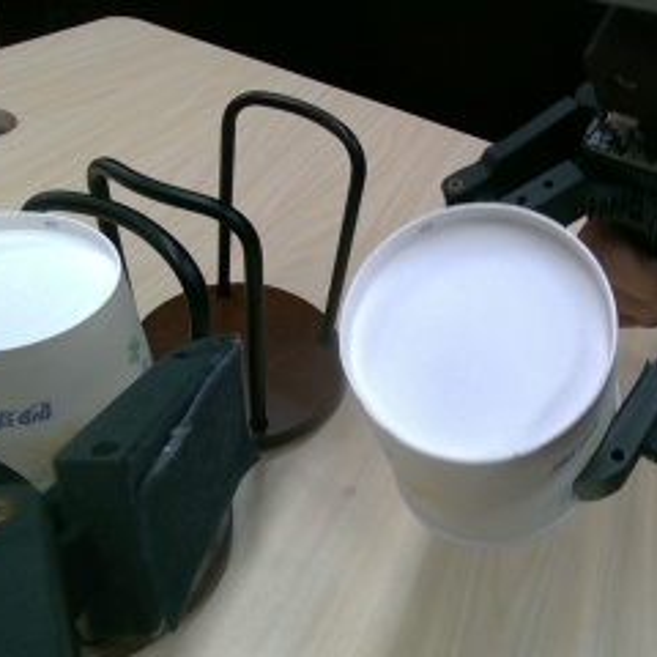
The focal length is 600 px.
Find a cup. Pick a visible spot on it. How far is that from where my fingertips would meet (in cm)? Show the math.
Where the fingertips would meet: pixel (461, 368), depth ≈ 11.4 cm
Cup: pixel (480, 307), depth ≈ 11.6 cm
Ahead = object depth - fingertip depth = 11.6 - 11.4 = 0.2 cm
Right of the fingertips ≈ 0.4 cm
Down from the fingertips ≈ -1.2 cm
Total distance = sqrt(ahead^2 + right^2 + down^2) = sqrt(0.2^2 + 0.4^2 + (-1.2)^2) = 1.3 cm
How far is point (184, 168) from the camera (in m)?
0.430
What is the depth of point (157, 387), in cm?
7.9
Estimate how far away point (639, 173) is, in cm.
18.1
